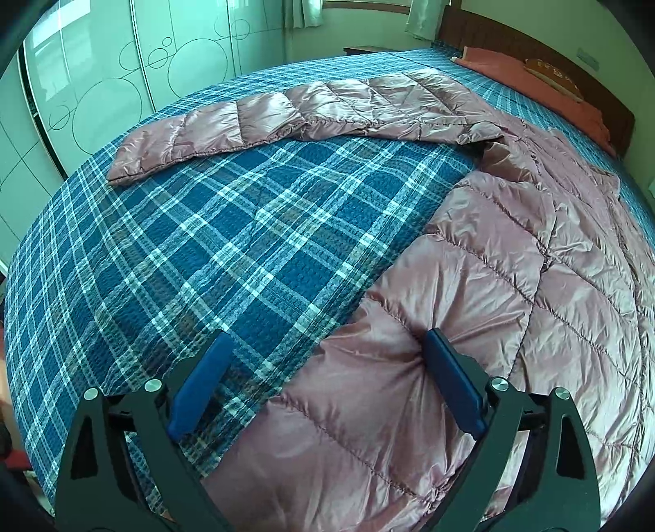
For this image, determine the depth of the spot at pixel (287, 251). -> about 13 centimeters
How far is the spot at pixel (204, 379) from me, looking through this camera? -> about 8 centimeters
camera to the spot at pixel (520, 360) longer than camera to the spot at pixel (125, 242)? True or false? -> false
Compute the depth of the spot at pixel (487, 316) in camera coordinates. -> about 10 centimeters
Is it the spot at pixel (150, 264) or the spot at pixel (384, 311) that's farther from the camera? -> the spot at pixel (150, 264)
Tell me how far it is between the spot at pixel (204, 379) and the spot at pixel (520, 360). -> about 14 centimeters
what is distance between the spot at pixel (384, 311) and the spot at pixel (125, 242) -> about 16 centimeters
